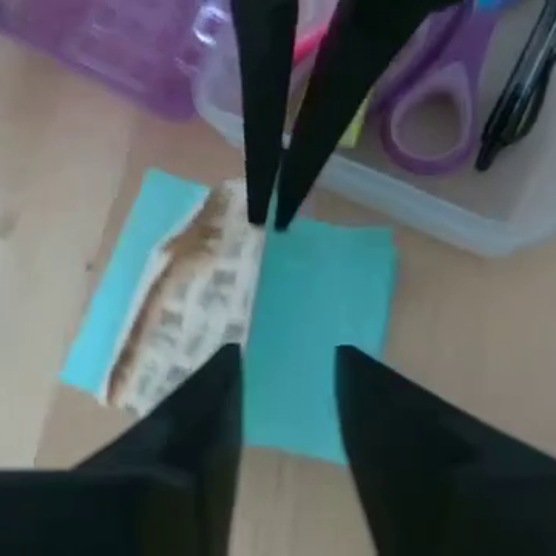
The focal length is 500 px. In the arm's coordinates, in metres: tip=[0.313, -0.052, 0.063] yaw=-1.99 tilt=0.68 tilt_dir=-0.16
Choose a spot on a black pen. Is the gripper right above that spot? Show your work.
Black pen: at (527, 77)
Where the gripper would land: (315, 396)
Offset right in the picture ≈ 0.083 m
Offset up in the picture ≈ 0.113 m
Picture right, in the arm's axes = (cos(yaw), sin(yaw)) = (cos(-1.99), sin(-1.99)) = (-0.407, -0.913)
Picture up, in the arm's axes = (-sin(yaw), cos(yaw)) = (0.913, -0.407)
Move = offset right × picture right + offset up × picture up = 0.083 × (-0.407, -0.913) + 0.113 × (0.913, -0.407) = (0.069, -0.122) m
New position = tip + move = (0.313, -0.052) + (0.069, -0.122) = (0.382, -0.174) m
Length of the move = √(0.069² + (-0.122)²) = 0.140 m
Lined up (within 0.02 m)? 0.140 ≥ 0.02, so no
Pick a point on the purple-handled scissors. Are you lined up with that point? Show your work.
Purple-handled scissors: at (425, 107)
Where the gripper would land: (315, 396)
Offset right in the picture ≈ 0.047 m
Offset up in the picture ≈ 0.108 m
Picture right, in the arm's axes = (cos(yaw), sin(yaw)) = (cos(-1.99), sin(-1.99)) = (-0.407, -0.913)
Picture up, in the arm's axes = (-sin(yaw), cos(yaw)) = (0.913, -0.407)
Move = offset right × picture right + offset up × picture up = 0.047 × (-0.407, -0.913) + 0.108 × (0.913, -0.407) = (0.079, -0.087) m
New position = tip + move = (0.313, -0.052) + (0.079, -0.087) = (0.392, -0.139) m
Length of the move = √(0.079² + (-0.087)²) = 0.118 m
Lined up (within 0.02 m)? 0.118 ≥ 0.02, so no
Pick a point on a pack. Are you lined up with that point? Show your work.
Pack: at (264, 315)
Where the gripper would land: (315, 396)
Offset right in the picture ≈ -0.017 m
Offset up in the picture ≈ 0.029 m
Picture right, in the arm's axes = (cos(yaw), sin(yaw)) = (cos(-1.99), sin(-1.99)) = (-0.407, -0.913)
Picture up, in the arm's axes = (-sin(yaw), cos(yaw)) = (0.913, -0.407)
Move = offset right × picture right + offset up × picture up = -0.017 × (-0.407, -0.913) + 0.029 × (0.913, -0.407) = (0.033, 0.004) m
New position = tip + move = (0.313, -0.052) + (0.033, 0.004) = (0.346, -0.048) m
Length of the move = √(0.033² + 0.004²) = 0.033 m
Lined up (within 0.02 m)? 0.033 ≥ 0.02, so no
